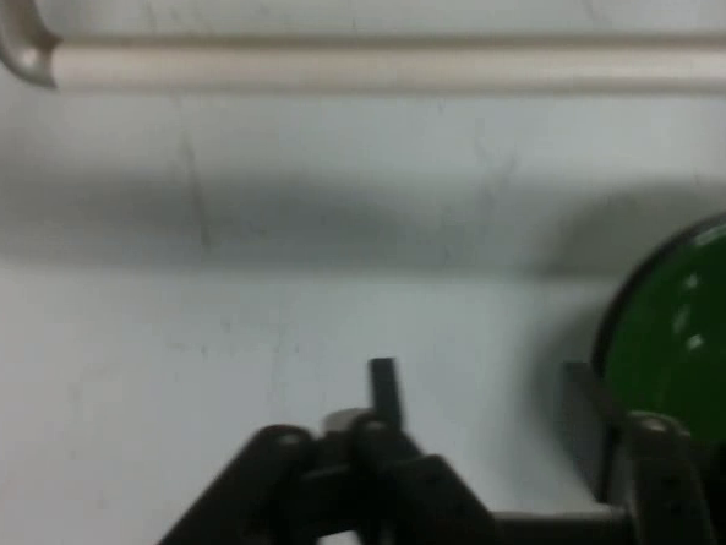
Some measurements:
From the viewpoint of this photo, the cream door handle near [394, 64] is 9.7 in away.
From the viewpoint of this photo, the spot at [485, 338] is 13.2 in away.
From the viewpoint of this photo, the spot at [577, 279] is 13.2 in away.
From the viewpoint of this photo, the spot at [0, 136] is 14.4 in away.
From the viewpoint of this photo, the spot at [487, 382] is 13.1 in away.
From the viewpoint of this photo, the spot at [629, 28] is 13.9 in away.
